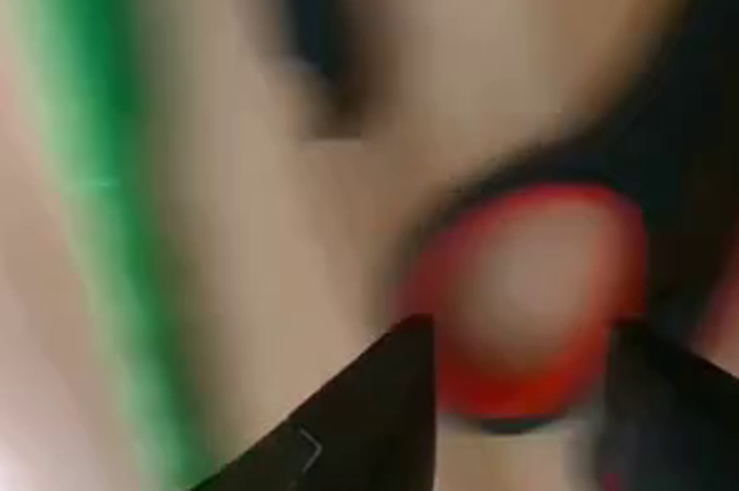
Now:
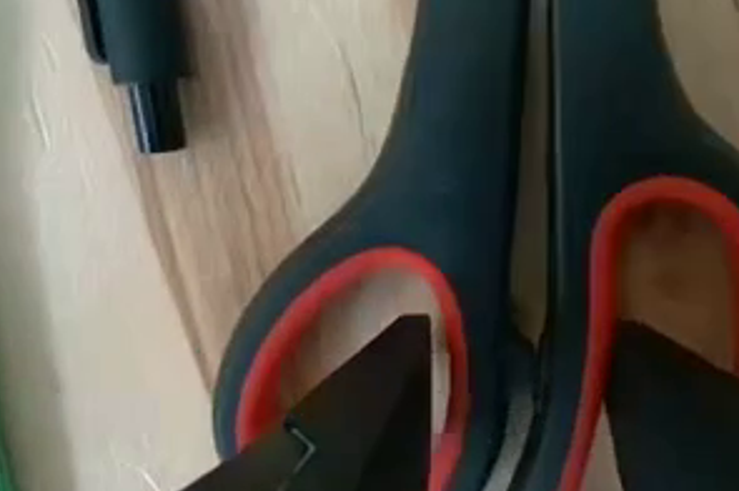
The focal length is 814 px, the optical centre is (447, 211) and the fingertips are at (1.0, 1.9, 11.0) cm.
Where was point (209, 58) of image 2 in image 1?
[370, 49]
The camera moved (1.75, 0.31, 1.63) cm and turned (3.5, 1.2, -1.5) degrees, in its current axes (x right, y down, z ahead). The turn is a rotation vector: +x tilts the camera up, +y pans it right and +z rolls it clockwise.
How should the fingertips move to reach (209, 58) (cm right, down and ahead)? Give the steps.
In image 1: (370, 49)
Lens distortion: small
With the camera's turn undone = (370, 49) rotated by (-3.5, -1.2, 1.5) degrees = (357, 98)
Disparity in x = 357 - 209 = 148 px
Pixels from centre = 357 - 447 = -90 px
Depth = (focal length · move right - pixels from centre · move ahead) / disparity = (814 · 1.75 - (-90) · 1.63) / 148 = (1424.5 - (-146.7)) / 148 = 1571.2 / 148 = 10.6 cm
Right of the camera = (x - centre x) · depth / focal length = (209 - 447) · 10.6 / 814 = -3.1 cm
Down from the camera = (y - centre y) · depth / focal length = (58 - 211) · 10.6 / 814 = -2.0 cm
From the fingertips = (right, down, depth) - fingertips = (-3.1, -2.0, 10.6) - (1.0, 1.9, 11.0) = (-4.1, -3.9, -0.4) cm
If I closed now, would that point be between the fingertips? no
